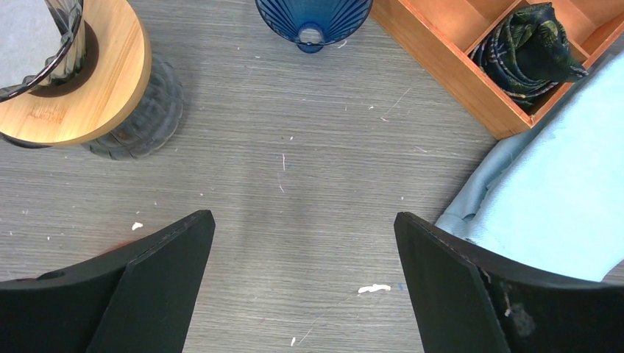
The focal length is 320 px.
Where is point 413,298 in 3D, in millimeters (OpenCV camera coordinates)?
(42, 47, 126)

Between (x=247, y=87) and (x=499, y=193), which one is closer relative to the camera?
(x=499, y=193)

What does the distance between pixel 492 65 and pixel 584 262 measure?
18.3cm

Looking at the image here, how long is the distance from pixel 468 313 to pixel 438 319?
0.021m

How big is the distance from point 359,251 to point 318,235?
4.2 centimetres

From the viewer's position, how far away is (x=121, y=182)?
305mm

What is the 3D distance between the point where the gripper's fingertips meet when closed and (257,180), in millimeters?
169

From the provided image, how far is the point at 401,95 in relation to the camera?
1.066 feet

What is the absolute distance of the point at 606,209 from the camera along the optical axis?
27.0 cm

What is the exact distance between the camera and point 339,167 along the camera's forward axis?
1.035 feet

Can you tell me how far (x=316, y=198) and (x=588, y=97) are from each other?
256 millimetres

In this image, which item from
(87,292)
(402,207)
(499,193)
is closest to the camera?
(87,292)

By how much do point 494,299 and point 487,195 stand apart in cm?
22.5

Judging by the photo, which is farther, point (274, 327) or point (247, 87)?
point (247, 87)

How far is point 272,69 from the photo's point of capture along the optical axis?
0.322 m

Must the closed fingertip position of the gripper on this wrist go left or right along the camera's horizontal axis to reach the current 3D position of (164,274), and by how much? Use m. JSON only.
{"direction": "left", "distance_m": 0.043}

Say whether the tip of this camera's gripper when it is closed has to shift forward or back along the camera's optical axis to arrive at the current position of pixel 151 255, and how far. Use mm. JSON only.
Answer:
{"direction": "back", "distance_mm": 56}

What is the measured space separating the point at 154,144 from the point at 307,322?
21.8 centimetres

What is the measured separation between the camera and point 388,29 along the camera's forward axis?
0.324 metres

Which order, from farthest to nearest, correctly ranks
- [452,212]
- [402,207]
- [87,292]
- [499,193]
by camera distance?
1. [402,207]
2. [452,212]
3. [499,193]
4. [87,292]

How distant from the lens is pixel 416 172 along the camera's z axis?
318 mm

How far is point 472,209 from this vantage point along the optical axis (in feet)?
0.906

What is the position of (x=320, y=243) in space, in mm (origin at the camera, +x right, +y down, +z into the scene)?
(12, 60, 308)

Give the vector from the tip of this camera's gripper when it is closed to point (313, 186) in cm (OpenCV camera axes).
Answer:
(0.8, -1.2, 16.3)

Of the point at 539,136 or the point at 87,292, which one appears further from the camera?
the point at 539,136

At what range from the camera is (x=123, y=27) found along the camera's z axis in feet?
0.690

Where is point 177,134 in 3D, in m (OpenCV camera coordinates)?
(-0.128, -0.045, 0.312)
